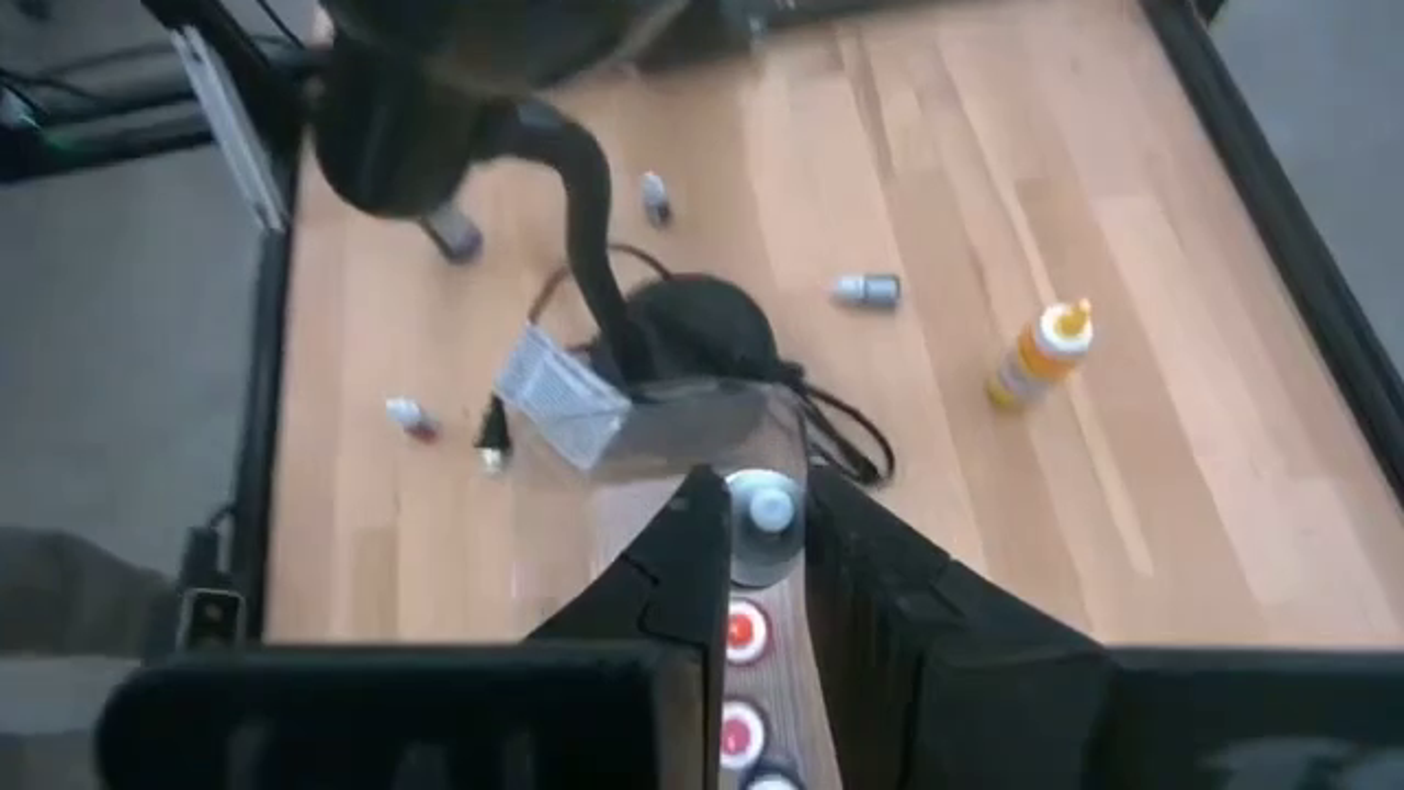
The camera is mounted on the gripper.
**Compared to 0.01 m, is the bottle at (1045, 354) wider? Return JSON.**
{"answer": true}

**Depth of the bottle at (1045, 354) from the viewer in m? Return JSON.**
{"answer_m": 0.385}

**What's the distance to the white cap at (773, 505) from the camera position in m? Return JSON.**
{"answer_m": 0.103}

